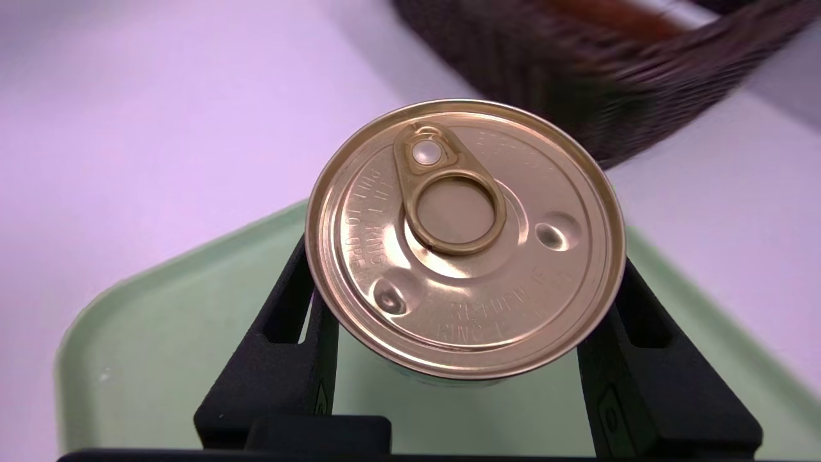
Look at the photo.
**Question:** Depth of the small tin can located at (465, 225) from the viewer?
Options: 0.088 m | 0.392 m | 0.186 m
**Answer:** 0.088 m

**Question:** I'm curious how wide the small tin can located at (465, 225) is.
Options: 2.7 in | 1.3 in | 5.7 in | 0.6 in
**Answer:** 2.7 in

